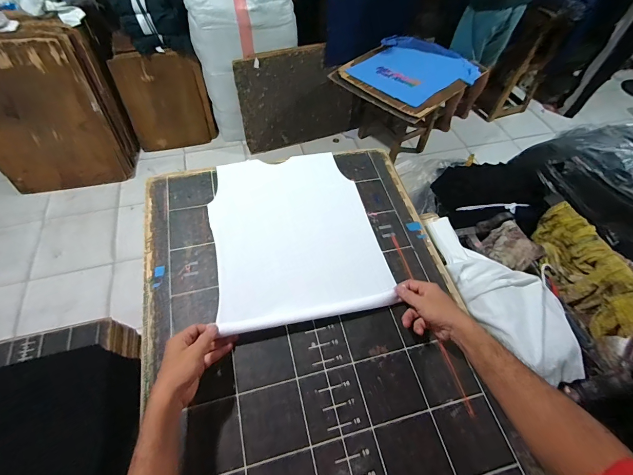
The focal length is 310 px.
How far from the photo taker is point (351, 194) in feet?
2.451

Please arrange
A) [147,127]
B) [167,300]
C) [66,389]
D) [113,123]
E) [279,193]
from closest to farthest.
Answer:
[167,300], [279,193], [66,389], [113,123], [147,127]

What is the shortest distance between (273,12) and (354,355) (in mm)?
1842

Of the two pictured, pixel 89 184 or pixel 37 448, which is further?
pixel 89 184

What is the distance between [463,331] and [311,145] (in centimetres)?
193.2

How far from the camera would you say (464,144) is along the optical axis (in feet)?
7.986

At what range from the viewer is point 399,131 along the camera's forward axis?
220.7 cm

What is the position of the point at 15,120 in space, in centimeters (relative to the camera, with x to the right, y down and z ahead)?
(-163.9, -63.5, 170.2)

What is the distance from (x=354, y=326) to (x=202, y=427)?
0.964ft

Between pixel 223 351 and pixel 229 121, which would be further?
pixel 229 121

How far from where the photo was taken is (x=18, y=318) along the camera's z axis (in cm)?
148.2

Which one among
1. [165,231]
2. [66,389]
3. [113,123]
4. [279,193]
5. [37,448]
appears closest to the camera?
[165,231]

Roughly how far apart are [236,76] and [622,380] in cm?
205.8

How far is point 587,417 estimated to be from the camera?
1.265 feet

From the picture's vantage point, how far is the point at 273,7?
166.8 cm

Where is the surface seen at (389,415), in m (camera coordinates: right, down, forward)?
(0.118, 0.289, 0.508)

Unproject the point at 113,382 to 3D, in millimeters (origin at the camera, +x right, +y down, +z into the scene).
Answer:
(-850, 609, 1310)

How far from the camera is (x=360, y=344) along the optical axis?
56.2 centimetres

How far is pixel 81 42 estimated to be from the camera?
63.16 inches

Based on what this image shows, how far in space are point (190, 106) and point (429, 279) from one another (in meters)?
2.077

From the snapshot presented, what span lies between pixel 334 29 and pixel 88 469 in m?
2.703

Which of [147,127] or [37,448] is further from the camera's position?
[147,127]

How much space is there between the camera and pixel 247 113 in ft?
6.590
